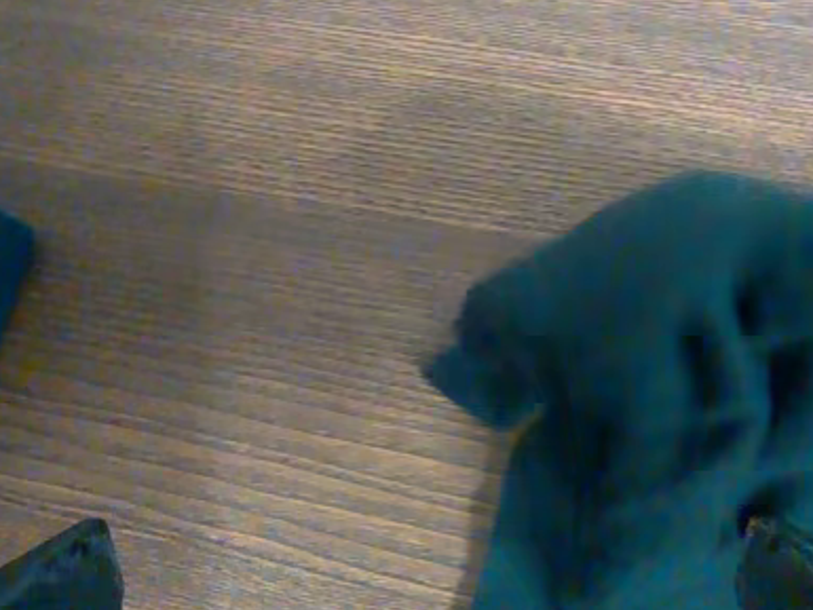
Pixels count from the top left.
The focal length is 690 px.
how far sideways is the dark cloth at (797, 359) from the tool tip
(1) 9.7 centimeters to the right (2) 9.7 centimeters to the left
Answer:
(1)
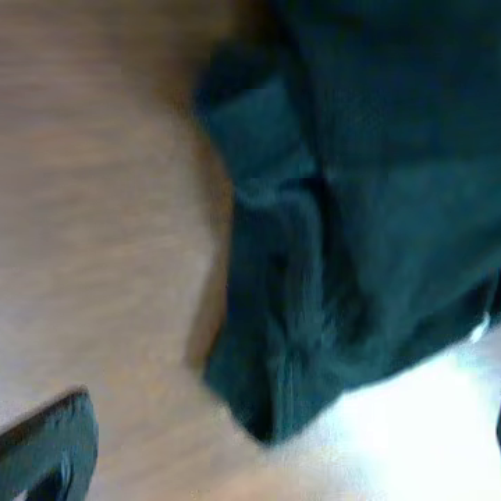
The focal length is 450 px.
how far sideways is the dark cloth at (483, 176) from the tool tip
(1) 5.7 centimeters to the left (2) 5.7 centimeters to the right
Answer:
(2)
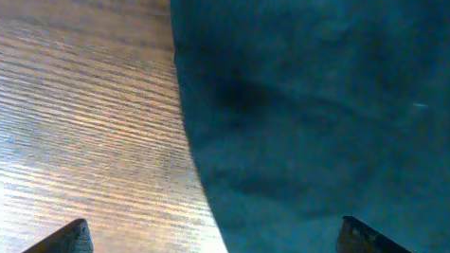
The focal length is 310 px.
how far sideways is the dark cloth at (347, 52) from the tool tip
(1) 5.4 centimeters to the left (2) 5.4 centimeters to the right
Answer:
(2)
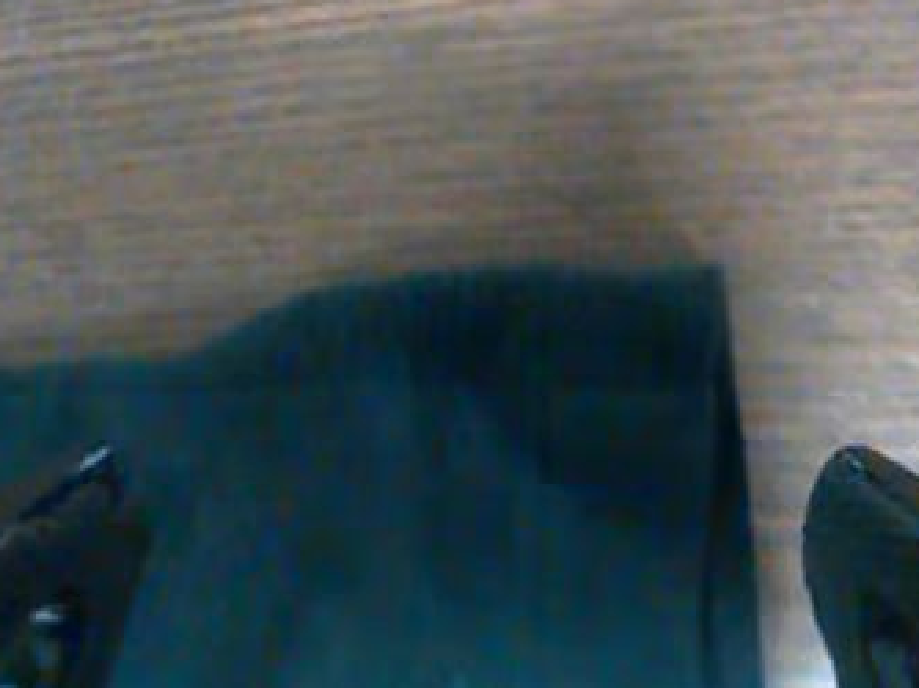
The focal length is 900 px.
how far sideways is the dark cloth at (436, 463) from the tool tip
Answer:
0.4 centimeters to the left
